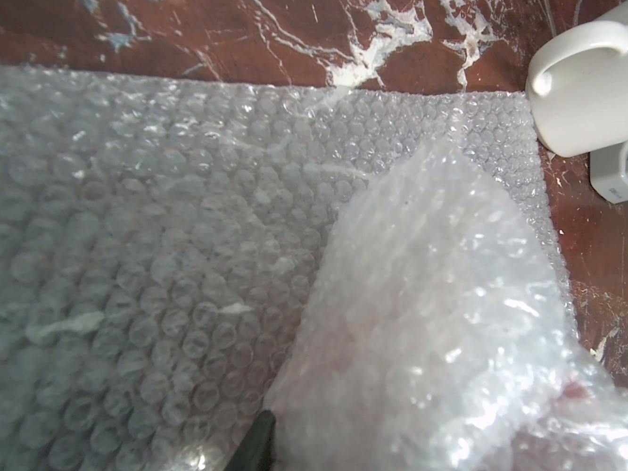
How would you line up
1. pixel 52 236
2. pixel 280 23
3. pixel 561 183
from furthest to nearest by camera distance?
pixel 561 183 > pixel 280 23 > pixel 52 236

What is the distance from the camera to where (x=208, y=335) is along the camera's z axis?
0.420 feet

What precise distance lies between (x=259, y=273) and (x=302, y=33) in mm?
115

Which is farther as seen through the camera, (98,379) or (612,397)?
(98,379)

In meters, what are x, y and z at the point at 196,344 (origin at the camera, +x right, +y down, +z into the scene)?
(-0.045, 0.040, 0.126)

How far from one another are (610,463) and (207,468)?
0.129 m

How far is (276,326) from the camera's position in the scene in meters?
0.139

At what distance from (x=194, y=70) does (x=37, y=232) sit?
8.0 centimetres

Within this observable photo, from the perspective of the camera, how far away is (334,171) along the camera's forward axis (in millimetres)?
161

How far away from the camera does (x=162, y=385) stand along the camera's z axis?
12.0 cm

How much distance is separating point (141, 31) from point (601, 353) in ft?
1.261

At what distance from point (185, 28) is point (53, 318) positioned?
0.115 metres

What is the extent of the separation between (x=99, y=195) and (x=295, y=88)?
9.4cm

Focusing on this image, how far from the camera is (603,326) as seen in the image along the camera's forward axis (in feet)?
0.860

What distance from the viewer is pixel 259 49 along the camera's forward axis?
152mm

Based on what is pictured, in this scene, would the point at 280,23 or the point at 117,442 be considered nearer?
the point at 117,442

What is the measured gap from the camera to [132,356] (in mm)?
117

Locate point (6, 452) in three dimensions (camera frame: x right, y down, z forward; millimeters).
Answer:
(-92, 61, 101)

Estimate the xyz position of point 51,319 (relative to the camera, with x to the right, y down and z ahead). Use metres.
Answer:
(-0.085, 0.026, 0.109)

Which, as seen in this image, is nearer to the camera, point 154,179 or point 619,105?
point 154,179

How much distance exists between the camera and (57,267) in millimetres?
112

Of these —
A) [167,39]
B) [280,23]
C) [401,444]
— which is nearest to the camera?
[401,444]

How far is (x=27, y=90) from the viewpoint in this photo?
114 millimetres
